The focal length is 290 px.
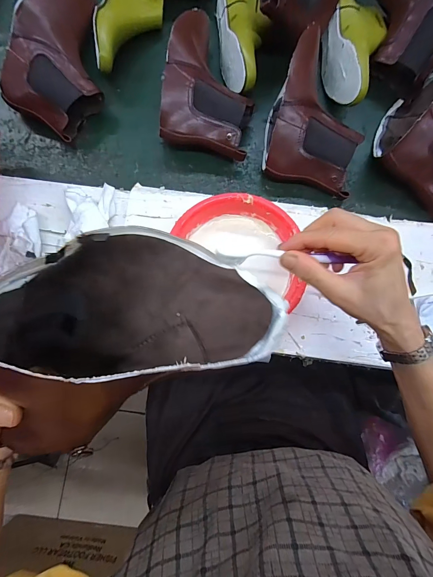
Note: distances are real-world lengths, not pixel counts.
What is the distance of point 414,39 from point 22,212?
0.71 metres

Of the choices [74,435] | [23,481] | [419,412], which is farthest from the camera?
[23,481]

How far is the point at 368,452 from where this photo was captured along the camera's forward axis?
0.60 metres

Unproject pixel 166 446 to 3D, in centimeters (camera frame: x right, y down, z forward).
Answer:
(-7.7, 24.6, 45.9)

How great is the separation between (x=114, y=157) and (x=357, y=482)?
58.8cm

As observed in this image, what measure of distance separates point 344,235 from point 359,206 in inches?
12.56

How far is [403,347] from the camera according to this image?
0.27 metres

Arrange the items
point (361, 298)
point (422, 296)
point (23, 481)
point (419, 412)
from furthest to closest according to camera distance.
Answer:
point (23, 481), point (422, 296), point (419, 412), point (361, 298)

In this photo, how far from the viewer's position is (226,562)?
190 mm

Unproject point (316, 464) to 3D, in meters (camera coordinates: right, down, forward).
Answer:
(0.094, 0.166, 0.277)

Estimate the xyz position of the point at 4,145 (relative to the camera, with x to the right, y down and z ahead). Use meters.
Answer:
(-0.393, -0.264, 0.545)

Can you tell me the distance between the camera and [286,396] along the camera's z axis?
0.48 m

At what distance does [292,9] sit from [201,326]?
55.8 cm

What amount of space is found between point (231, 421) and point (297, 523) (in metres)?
0.21

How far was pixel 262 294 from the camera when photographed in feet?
0.96

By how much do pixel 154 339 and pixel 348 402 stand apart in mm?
397

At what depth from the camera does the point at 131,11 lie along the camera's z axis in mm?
535

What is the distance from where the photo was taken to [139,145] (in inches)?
21.59

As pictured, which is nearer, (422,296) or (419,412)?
(419,412)

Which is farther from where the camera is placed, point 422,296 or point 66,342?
point 422,296

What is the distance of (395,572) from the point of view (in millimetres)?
167

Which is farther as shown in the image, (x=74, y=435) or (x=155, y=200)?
(x=155, y=200)

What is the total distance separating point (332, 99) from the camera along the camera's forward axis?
539 millimetres
